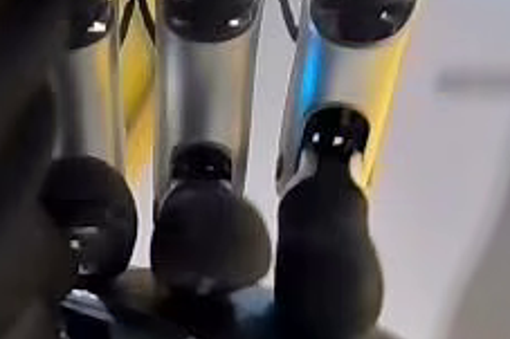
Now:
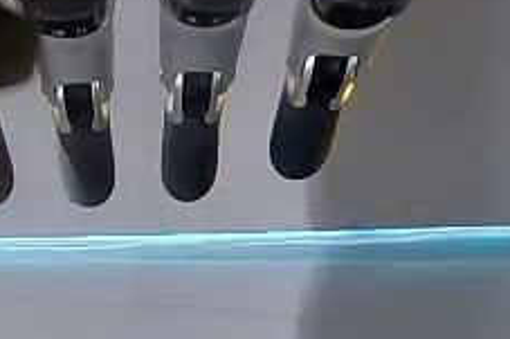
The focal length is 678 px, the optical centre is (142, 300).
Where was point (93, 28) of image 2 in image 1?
on the gripper
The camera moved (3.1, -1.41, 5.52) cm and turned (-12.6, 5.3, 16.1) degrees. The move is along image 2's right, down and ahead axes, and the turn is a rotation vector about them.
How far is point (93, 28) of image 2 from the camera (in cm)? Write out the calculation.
Same point in image 1: it moves with the camera, so can't triangulate
Estimated depth ≈ 10.5 cm
